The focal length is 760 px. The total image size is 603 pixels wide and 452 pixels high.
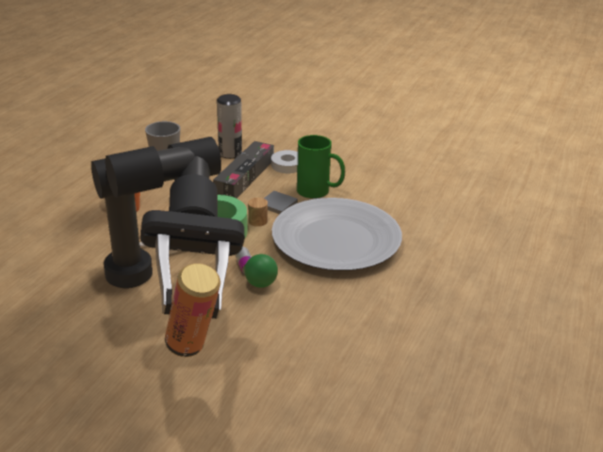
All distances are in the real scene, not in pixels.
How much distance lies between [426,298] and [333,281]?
159 millimetres

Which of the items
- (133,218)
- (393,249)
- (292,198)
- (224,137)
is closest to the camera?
(133,218)

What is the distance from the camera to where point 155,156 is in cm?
105.1

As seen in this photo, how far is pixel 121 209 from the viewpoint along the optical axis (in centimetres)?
119.0

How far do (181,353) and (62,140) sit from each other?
2.960ft

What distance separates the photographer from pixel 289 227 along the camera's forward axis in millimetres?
1409

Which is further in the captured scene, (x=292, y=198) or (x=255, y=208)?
(x=292, y=198)

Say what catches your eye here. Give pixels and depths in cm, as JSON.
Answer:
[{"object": "tile", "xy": [280, 201], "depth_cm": 148.8}, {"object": "can", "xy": [191, 309], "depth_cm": 91.4}, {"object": "ball", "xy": [261, 270], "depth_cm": 123.6}]

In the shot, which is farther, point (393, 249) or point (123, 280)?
point (393, 249)

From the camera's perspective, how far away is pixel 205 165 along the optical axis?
3.728ft

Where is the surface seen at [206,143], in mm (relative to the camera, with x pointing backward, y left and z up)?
(-1149, 145, 126)

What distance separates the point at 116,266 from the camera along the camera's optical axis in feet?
4.102

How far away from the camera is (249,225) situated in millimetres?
1431

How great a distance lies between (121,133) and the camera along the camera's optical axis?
1747 millimetres

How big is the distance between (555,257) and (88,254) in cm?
83.6

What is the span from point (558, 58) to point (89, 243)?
1505mm

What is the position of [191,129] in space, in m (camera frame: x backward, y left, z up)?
(-1.772, 0.259, 0.228)

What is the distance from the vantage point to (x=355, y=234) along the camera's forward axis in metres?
1.409
